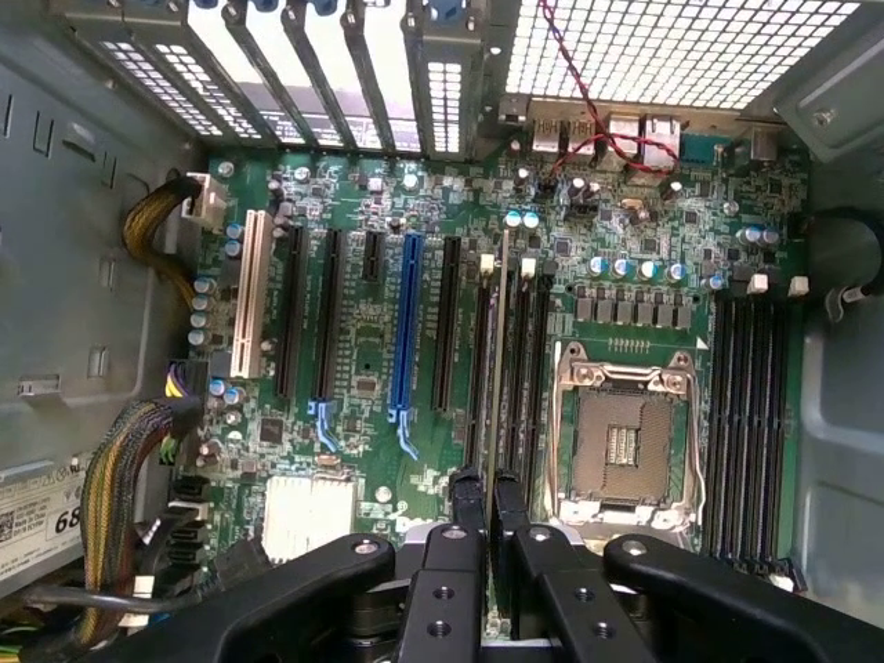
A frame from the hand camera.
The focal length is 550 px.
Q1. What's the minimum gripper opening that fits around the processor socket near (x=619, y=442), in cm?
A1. 7.7 cm

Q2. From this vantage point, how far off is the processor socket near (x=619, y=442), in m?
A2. 0.279 m

